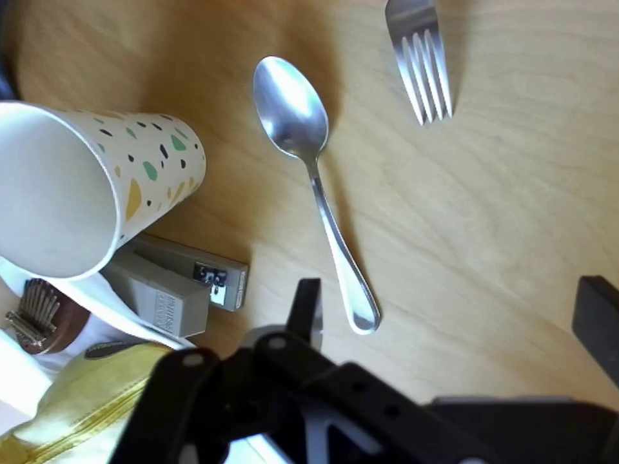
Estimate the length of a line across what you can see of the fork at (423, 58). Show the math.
Actual span: about 2.7 cm
Edge pixels: (397, 64), (444, 54)
Span in pixels = sqrt((444 - 397)^2 + (64 - 54)^2) = 48 px
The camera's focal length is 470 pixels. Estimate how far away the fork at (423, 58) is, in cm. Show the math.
Depth = focal length * actual span / span in pixels = 470 * 2.7 / 48 = 26.4 cm
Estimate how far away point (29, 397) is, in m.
0.400
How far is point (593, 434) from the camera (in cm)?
8.7
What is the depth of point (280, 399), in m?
0.114
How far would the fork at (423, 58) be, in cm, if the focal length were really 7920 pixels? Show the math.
Depth = focal length * actual span / span in pixels = 7920 * 2.7 / 48 = 445.5 cm
